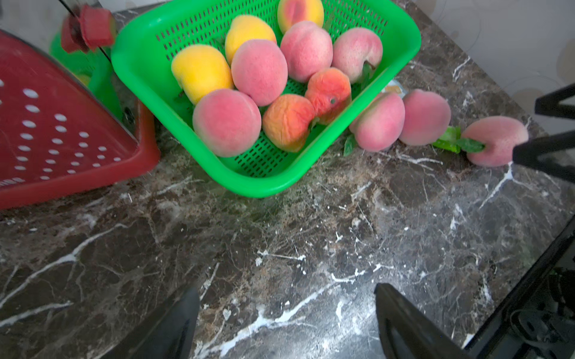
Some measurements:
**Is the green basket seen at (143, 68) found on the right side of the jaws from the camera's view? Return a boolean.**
false

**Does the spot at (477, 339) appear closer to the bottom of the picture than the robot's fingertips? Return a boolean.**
true

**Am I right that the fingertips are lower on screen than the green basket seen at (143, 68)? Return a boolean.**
true

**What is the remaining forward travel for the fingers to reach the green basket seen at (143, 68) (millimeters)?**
212 millimeters

